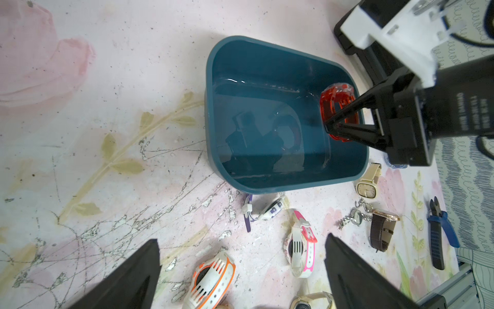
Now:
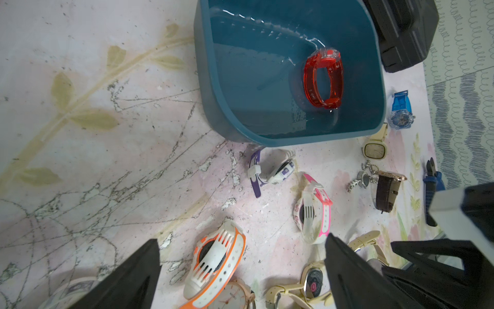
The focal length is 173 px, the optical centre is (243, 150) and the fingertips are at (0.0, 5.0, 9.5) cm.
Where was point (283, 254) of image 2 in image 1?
[273, 284]
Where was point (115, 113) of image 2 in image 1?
[142, 161]
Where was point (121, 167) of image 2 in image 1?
[143, 203]
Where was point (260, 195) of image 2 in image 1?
[251, 229]
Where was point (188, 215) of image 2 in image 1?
[190, 243]
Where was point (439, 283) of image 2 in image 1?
out of view
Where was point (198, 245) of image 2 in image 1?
[196, 270]
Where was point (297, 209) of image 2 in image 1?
[287, 243]
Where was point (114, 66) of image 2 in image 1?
[145, 126]
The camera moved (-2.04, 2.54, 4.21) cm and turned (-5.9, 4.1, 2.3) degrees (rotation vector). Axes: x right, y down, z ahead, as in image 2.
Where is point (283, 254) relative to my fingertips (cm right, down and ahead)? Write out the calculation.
Same point in image 1: (273, 284)
Lens distortion: small
Without the rotation = (273, 284) rotated by (5.9, -4.1, -2.3) degrees = (263, 255)
Disparity in x = 263 − 283 = -20 px
Pixels from centre = 263 − 243 = 20 px
Depth = (focal length × move right − pixels from centre × move ahead) / disparity = (173 × (-2.04) − 20 × 4.21) / (-20) = (-352.92 − 84.2) / (-20) = -437.12 / (-20) = 21.9 cm
Right of the camera ≈ 5.1 cm
Down from the camera ≈ 12.2 cm
From the fingertips = (right, down, depth) − fingertips = (5.1, 12.2, 21.9) − (0.0, 5.0, 9.5) = (5.1, 7.2, 12.4) cm
Between the fingers? no
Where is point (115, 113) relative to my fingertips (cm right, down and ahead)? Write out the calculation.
Same point in image 1: (142, 161)
Lens distortion: small, but non-square pixels can throw off triangulation
Depth ≈ 14.2 cm
Right of the camera = (x − centre x) × depth / focal length = (115 − 243) × 14.2 / 173 = -10.5 cm
Down from the camera = (y − centre y) × depth / focal length = (113 − 150) × 14.2 / 173 = -3.0 cm
From the fingertips = (right, down, depth) − fingertips = (-10.5, -3.0, 14.2) − (0.0, 5.0, 9.5) = (-10.5, -8.0, 4.7) cm
Between the fingers? no
